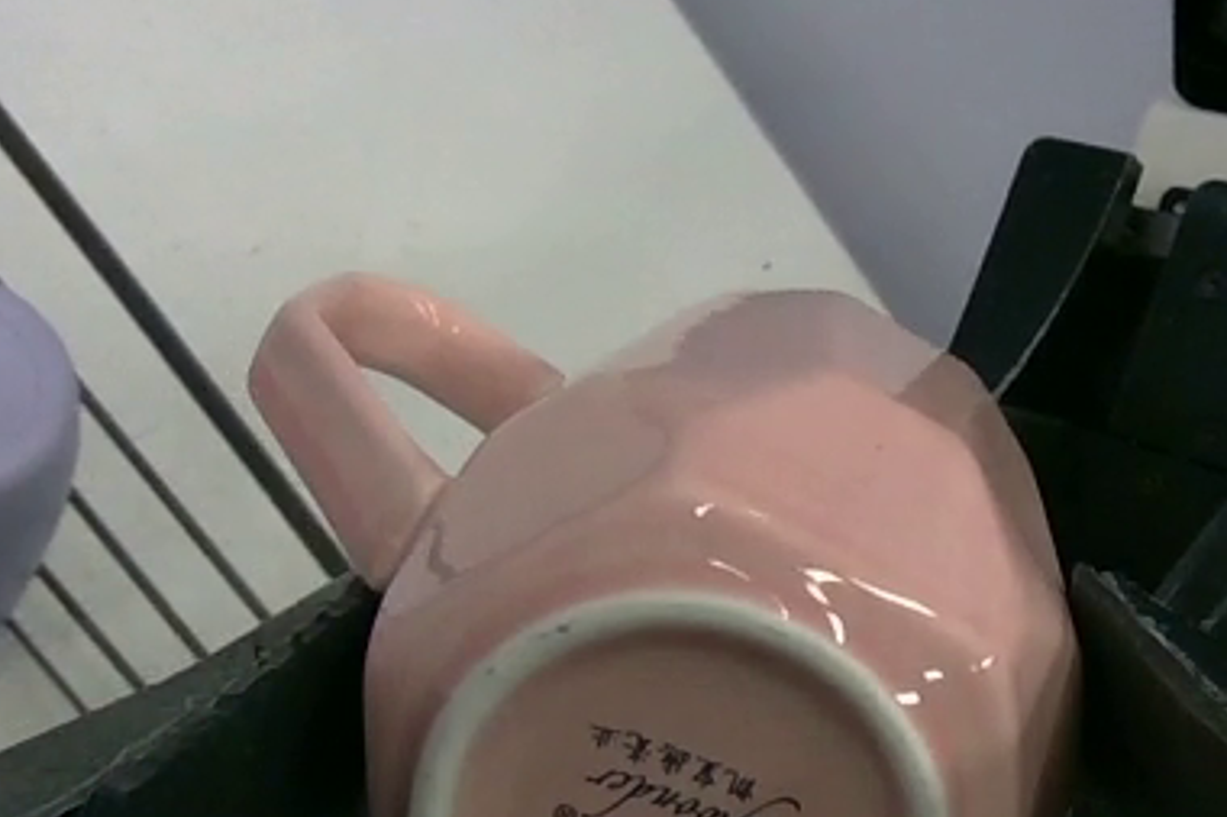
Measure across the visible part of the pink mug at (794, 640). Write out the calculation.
Actual size ≈ 6.6 cm
Opposite edges: (368, 745), (1058, 576)
Apparent size = √((1058 - 368)² + (745 - 576)²) = 710 px
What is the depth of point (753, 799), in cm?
10.3
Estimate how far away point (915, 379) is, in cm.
13.8
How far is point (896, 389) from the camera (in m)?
0.132
